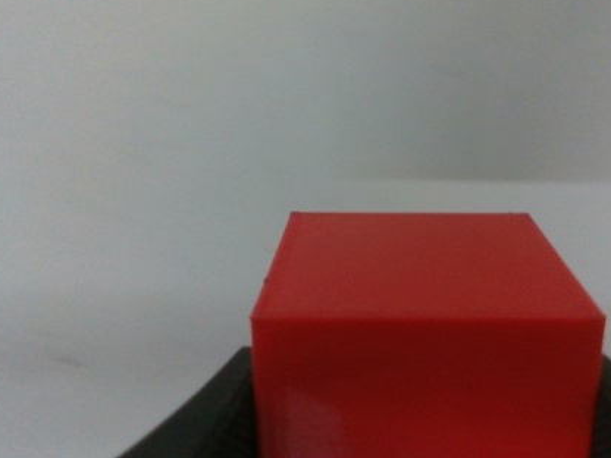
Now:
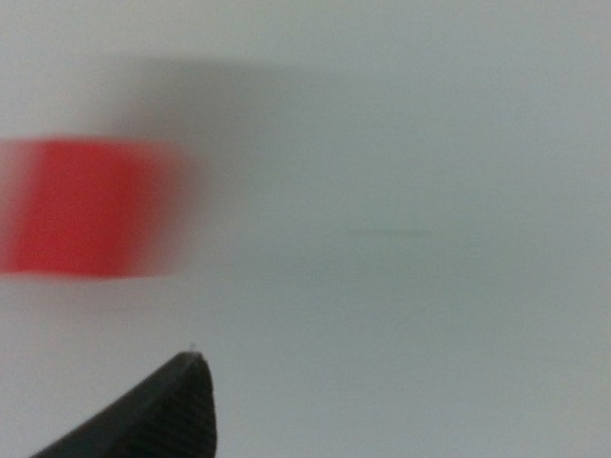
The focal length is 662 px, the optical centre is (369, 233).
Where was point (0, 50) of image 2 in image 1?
[235, 104]
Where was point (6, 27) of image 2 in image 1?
[239, 66]
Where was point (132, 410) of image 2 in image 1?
on the gripper
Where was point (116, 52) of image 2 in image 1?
[406, 88]
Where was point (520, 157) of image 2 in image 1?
out of view
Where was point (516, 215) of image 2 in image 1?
out of view
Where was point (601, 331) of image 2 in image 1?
out of view
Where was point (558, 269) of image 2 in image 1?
out of view
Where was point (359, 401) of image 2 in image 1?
out of view
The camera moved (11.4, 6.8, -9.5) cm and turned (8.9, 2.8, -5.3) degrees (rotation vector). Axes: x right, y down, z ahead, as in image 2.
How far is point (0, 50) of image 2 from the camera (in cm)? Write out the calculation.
Match in image 1: (235, 104)
Lens distortion: small
With the camera's turn undone = (235, 104) rotated by (-8.9, -2.8, 5.3) degrees = (212, 194)
Parallax in x = 212 − 0 = 212 px
Pixels from centre = 212 − 369 = -157 px
Depth = (focal length × move right − pixels from centre × move ahead) / parallax = (662 × 11.4 − (-157) × (-9.5)) / 212 = (7546.8 − 1491.5) / 212 = 6055.3 / 212 = 28.6 cm
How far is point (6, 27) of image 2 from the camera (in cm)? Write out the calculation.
Match in image 1: (239, 66)
Lens distortion: small
With the camera's turn undone = (239, 66) rotated by (-8.9, -2.8, 5.3) degrees = (220, 158)
Parallax in x = 220 − 6 = 214 px
Pixels from centre = 220 − 369 = -149 px
Depth = (focal length × move right − pixels from centre × move ahead) / parallax = (662 × 11.4 − (-149) × (-9.5)) / 214 = (7546.8 − 1415.5) / 214 = 6131.3 / 214 = 28.7 cm
